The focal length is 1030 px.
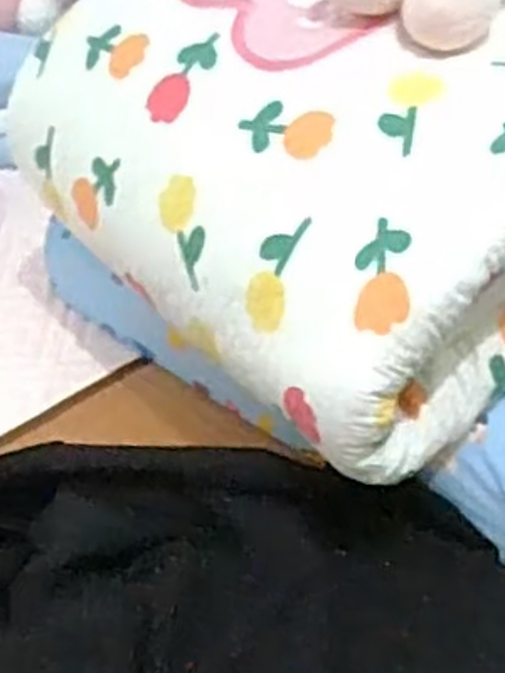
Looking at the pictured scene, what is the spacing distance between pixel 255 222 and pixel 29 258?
1.373 ft

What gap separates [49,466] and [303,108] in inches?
9.76

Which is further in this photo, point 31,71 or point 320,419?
point 31,71

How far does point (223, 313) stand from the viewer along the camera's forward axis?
0.60 meters

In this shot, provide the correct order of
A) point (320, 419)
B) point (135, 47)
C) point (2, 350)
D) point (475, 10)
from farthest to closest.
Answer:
1. point (2, 350)
2. point (135, 47)
3. point (475, 10)
4. point (320, 419)

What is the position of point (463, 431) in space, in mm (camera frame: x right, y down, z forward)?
(124, 56, 596)

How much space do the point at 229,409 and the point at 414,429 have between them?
0.689 feet

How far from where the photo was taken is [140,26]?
26.80 inches

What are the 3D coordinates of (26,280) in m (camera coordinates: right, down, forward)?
(-0.196, -0.047, 0.923)

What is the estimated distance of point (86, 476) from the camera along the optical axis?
58.7 cm

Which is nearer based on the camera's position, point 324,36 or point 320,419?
point 320,419

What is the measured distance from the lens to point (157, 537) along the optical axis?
1.890ft

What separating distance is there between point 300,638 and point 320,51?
1.118 feet

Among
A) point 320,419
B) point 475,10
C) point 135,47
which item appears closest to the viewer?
point 320,419

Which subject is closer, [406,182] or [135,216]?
[406,182]

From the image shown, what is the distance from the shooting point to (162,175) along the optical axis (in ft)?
2.06

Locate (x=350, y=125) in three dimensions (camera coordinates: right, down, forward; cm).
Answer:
(5.5, -11.5, 58.0)

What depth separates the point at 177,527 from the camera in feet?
1.90

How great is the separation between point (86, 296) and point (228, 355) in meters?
0.30

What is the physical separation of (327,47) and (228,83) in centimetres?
6.2

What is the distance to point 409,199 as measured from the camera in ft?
1.78

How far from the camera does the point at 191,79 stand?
2.100 feet

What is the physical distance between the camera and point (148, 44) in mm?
668
